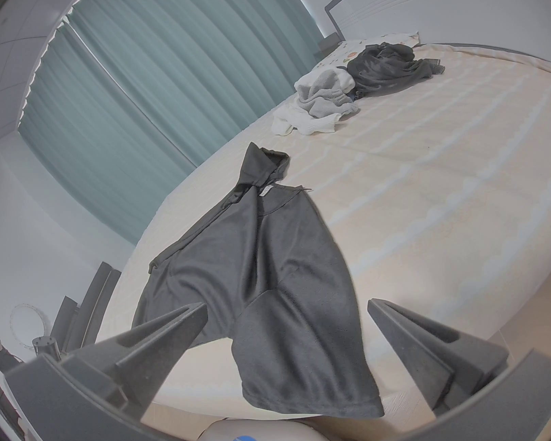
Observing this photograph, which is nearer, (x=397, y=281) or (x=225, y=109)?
(x=397, y=281)

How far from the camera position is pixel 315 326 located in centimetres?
14.7

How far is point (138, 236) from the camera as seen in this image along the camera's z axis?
6.892 ft

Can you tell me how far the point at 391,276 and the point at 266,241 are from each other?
0.18 m

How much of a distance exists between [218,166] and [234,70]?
1.05 meters

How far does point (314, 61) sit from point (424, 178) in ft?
5.64

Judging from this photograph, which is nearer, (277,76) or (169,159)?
(277,76)

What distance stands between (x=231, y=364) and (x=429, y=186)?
308 millimetres

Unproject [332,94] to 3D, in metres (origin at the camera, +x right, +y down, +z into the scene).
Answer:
(0.143, -0.319, 0.373)

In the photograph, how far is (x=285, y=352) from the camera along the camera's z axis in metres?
0.14

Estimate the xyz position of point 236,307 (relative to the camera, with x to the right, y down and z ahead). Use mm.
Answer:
(-51, 115, 217)

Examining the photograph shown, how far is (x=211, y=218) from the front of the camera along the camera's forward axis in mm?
447

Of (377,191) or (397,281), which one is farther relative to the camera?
(377,191)

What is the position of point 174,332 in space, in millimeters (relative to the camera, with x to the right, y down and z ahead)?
(-44, 48, 63)

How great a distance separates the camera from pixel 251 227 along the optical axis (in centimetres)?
30.7

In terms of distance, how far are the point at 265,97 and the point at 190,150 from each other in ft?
2.86

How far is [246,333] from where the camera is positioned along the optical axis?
0.16 m

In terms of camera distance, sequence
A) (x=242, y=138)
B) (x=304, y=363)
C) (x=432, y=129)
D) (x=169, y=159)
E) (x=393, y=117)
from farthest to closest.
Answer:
(x=169, y=159) > (x=242, y=138) > (x=393, y=117) > (x=432, y=129) > (x=304, y=363)

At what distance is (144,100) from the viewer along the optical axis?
117.3cm

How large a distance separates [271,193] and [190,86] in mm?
1570

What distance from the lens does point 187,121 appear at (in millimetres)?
1388

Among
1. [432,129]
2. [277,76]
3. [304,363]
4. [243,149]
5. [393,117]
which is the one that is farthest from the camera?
[277,76]

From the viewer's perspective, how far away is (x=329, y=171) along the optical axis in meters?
0.28
